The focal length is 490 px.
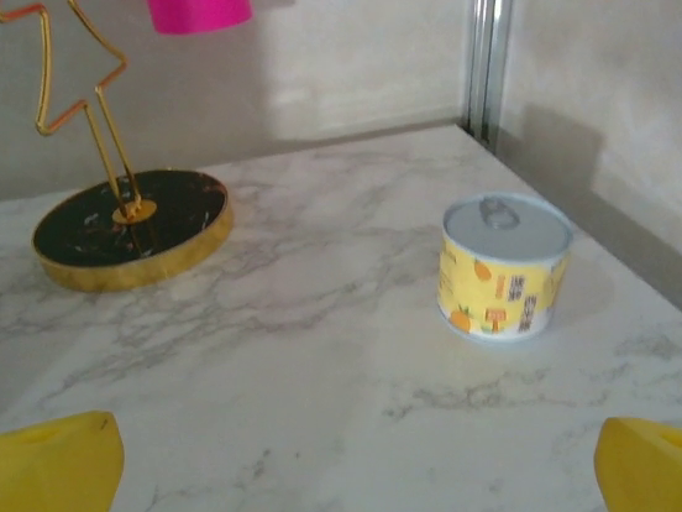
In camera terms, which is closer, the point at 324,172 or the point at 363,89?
the point at 324,172

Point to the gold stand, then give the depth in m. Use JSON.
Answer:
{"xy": [135, 231], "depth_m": 0.380}

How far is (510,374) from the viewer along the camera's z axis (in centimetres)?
27.1

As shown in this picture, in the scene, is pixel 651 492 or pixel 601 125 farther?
pixel 601 125

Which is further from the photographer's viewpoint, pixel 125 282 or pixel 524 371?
pixel 125 282

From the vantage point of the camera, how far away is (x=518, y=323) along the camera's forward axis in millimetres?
278

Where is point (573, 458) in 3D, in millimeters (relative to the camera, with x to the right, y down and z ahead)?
(112, 97, 228)

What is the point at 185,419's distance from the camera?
0.864ft

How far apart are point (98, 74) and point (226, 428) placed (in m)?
0.369

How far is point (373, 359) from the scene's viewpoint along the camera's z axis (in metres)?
0.287

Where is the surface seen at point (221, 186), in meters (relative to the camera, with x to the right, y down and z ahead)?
(-0.104, -0.061, 0.430)

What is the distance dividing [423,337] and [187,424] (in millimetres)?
143

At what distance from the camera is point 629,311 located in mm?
303

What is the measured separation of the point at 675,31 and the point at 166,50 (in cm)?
42.3

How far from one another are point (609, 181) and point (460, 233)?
22.5 centimetres

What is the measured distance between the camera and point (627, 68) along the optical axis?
14.75 inches

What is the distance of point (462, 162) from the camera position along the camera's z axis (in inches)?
18.95

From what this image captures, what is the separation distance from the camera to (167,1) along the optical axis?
370 millimetres
